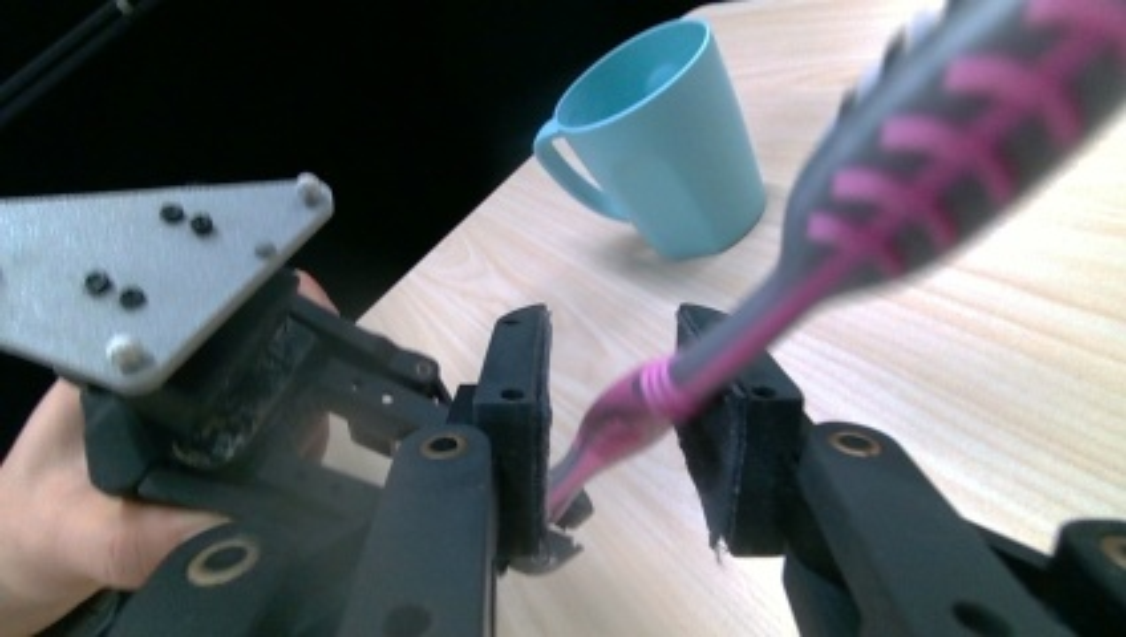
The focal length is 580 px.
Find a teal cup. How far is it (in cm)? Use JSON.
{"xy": [646, 120], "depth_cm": 25.9}
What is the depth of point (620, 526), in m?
0.240
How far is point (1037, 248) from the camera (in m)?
0.217
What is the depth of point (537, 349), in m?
0.089
